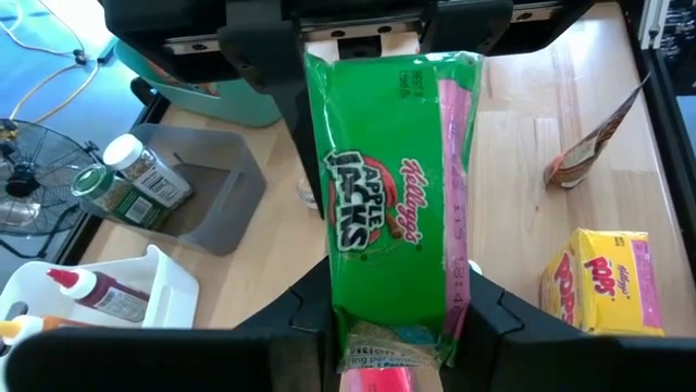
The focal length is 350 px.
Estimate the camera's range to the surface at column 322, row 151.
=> About 7.5 centimeters.
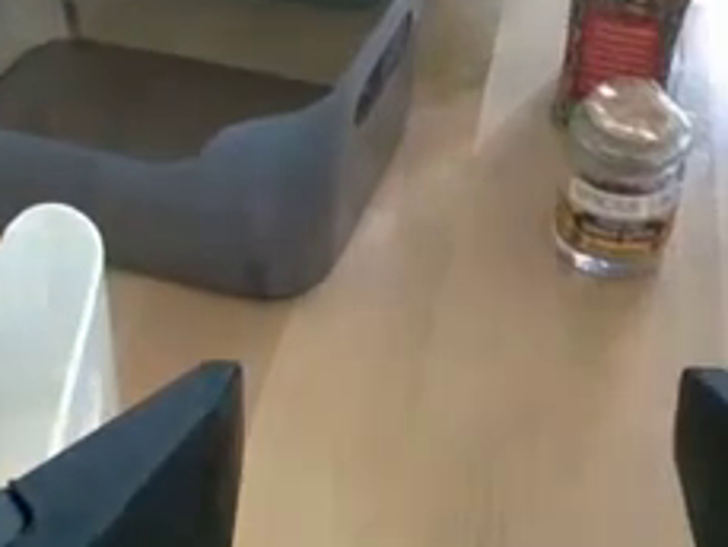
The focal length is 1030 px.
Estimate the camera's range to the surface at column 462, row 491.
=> About 29.6 centimeters.
